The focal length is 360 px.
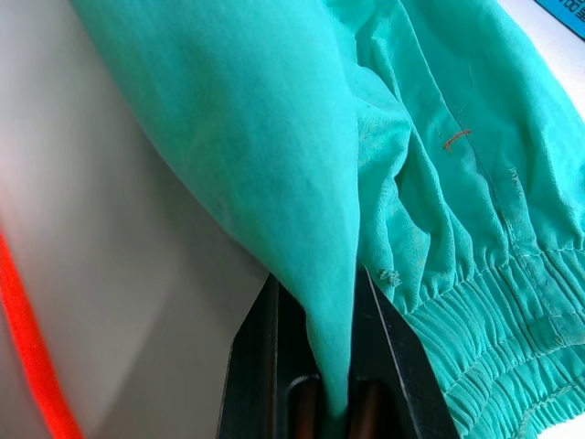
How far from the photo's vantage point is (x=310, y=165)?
0.194 feet

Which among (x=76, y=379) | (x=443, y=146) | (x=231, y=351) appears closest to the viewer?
(x=231, y=351)

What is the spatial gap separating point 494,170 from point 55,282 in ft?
0.477

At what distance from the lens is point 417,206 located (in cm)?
11.3

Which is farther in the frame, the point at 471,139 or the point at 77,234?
the point at 471,139

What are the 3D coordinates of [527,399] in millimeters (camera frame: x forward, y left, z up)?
(99, -66, -51)

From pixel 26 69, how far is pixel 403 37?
0.144 metres

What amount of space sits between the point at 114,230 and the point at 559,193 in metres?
0.147

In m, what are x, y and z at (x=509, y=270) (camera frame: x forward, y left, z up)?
(0.114, -0.070, -0.017)

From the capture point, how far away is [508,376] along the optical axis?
10.0 centimetres

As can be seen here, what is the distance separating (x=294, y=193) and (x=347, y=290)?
0.76 inches

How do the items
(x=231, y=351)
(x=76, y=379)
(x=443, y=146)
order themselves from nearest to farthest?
(x=231, y=351) < (x=76, y=379) < (x=443, y=146)

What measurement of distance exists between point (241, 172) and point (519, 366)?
99mm

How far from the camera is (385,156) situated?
112 millimetres

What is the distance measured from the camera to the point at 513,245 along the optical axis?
0.390 ft

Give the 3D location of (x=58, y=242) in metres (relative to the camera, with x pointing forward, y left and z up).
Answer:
(0.096, 0.063, -0.007)

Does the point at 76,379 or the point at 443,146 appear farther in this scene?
the point at 443,146

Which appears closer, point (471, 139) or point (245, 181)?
point (245, 181)

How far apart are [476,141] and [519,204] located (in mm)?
29

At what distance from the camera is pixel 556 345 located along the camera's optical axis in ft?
0.348

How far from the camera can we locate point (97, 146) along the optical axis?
108 millimetres

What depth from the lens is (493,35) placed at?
153mm

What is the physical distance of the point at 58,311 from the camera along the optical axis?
8.9 cm
